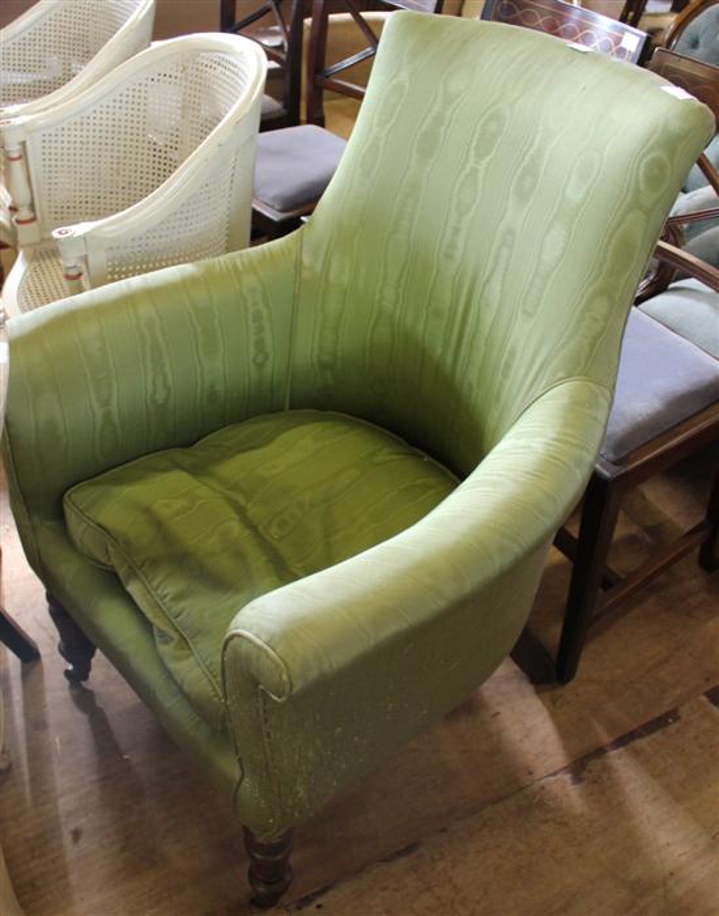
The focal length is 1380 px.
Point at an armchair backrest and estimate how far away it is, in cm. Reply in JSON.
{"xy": [483, 229], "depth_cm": 185.2}
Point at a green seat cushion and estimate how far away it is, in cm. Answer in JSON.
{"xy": [245, 525], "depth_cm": 183.7}
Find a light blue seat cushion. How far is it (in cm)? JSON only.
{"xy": [296, 165], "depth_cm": 259.4}
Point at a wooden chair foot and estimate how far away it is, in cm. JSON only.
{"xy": [71, 643], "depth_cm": 206.7}
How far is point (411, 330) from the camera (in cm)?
195.5
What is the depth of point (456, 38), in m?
1.877
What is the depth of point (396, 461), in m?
1.956
